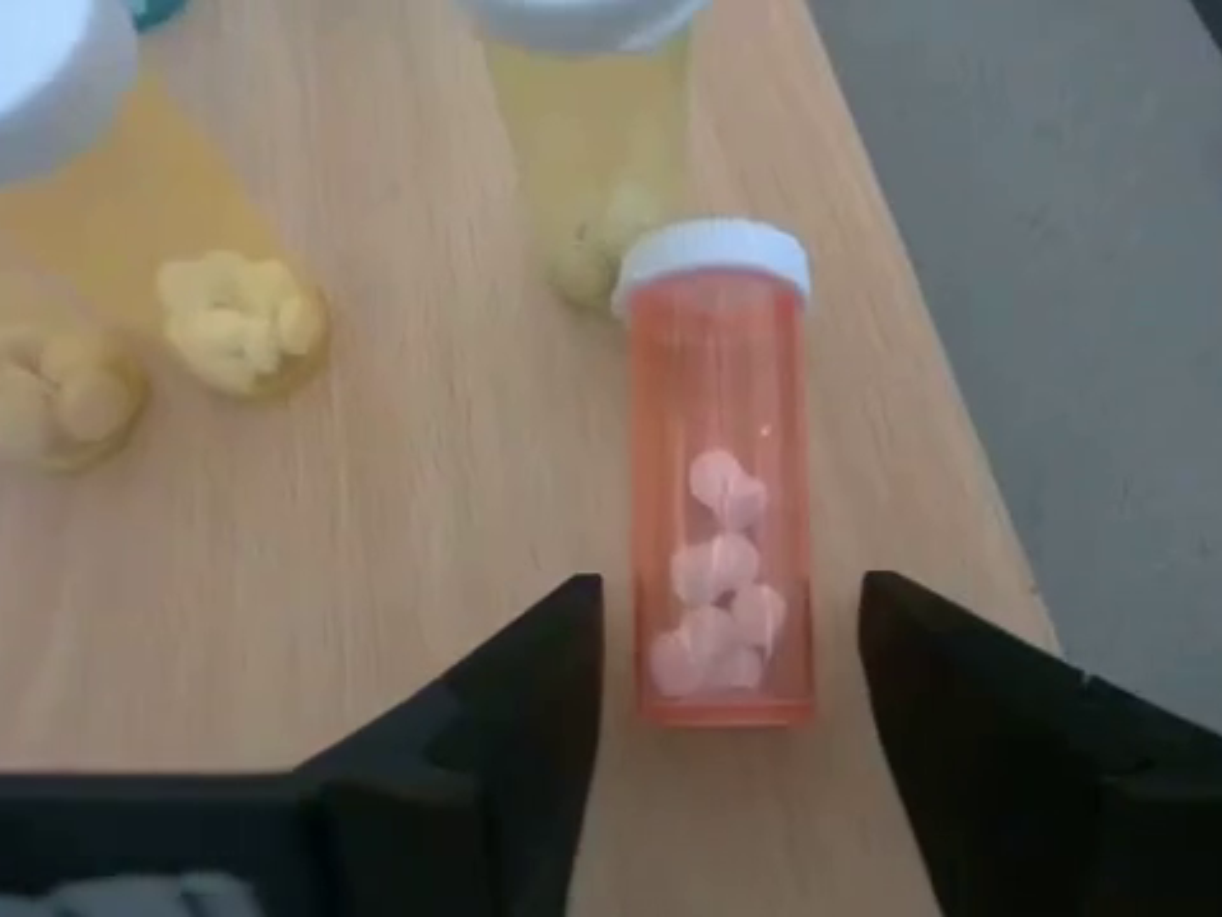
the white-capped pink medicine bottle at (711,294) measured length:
0.06 m
